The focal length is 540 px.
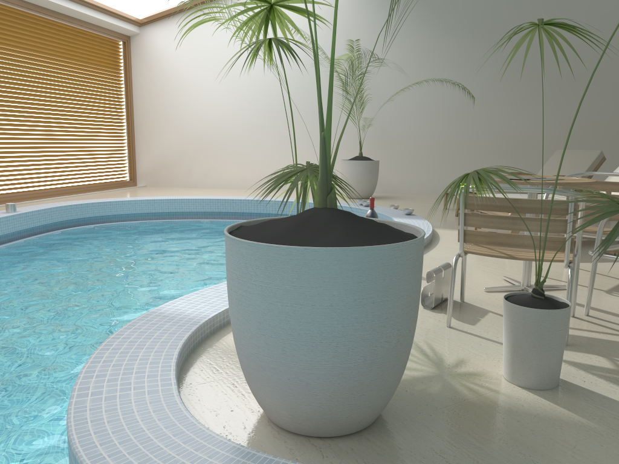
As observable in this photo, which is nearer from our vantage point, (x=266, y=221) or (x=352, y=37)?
(x=266, y=221)

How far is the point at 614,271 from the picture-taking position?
13.1 feet

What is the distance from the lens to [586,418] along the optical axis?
1.84 m

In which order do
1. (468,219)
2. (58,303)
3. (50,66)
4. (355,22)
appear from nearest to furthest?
(468,219) < (58,303) < (50,66) < (355,22)

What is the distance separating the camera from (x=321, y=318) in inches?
59.2

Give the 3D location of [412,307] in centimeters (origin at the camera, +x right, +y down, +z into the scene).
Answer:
(32, 23, 165)

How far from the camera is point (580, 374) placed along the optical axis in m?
2.20

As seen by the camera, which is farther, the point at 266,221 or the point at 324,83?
the point at 324,83

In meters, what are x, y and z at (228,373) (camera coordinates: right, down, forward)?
(-0.33, 0.57, 2.18)

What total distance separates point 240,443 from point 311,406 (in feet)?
0.87

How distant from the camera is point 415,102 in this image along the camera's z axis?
9.60 meters

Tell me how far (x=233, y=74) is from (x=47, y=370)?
27.7ft

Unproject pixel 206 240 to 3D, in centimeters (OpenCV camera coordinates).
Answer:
(-125, 11, 652)

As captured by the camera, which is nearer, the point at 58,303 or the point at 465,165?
the point at 58,303

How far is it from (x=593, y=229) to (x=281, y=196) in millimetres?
6191

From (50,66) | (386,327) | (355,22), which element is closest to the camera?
(386,327)

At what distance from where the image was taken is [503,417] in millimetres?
1843

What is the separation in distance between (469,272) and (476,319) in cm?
112

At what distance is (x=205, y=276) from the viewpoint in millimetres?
4790

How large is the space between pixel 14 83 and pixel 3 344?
6.50m

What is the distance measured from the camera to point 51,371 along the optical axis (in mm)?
2794

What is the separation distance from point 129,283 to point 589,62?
815cm

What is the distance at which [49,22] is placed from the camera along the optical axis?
29.2ft
